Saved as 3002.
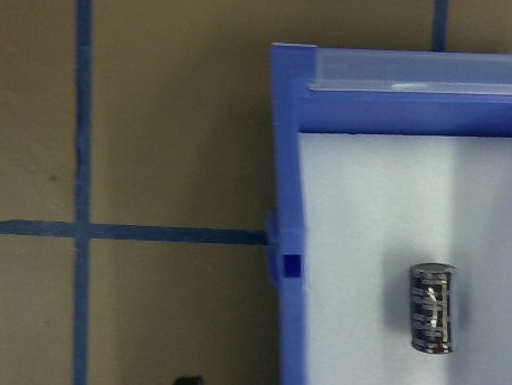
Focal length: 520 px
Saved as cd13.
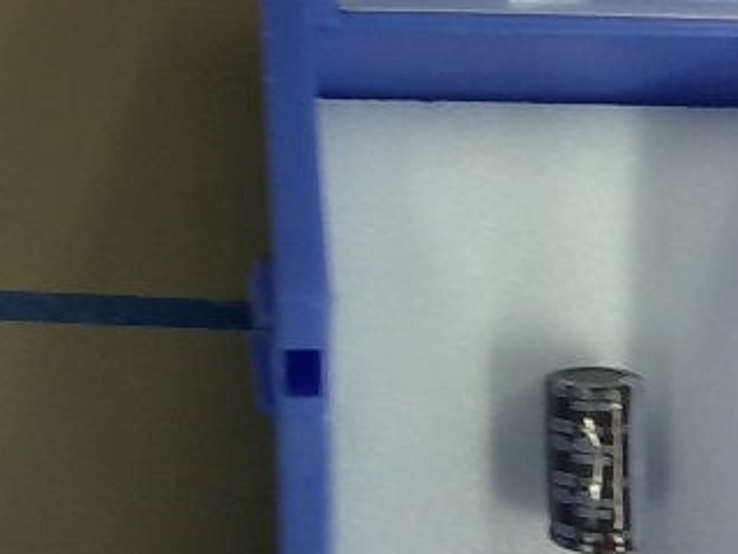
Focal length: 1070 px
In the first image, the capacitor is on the right.
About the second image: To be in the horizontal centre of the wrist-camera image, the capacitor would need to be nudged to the left.
